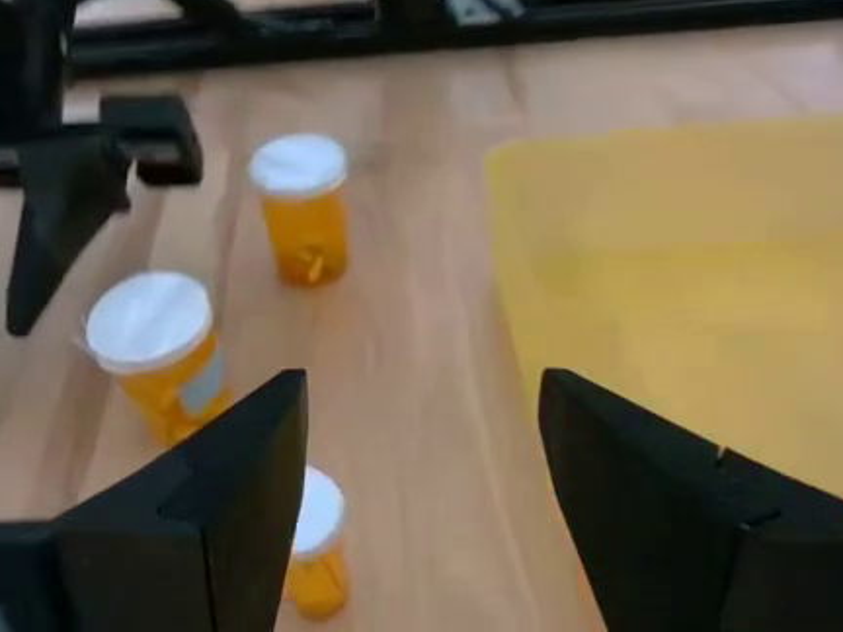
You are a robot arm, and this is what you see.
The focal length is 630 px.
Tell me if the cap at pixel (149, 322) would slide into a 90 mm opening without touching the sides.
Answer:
Yep.
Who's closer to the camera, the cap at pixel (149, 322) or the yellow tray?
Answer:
cap
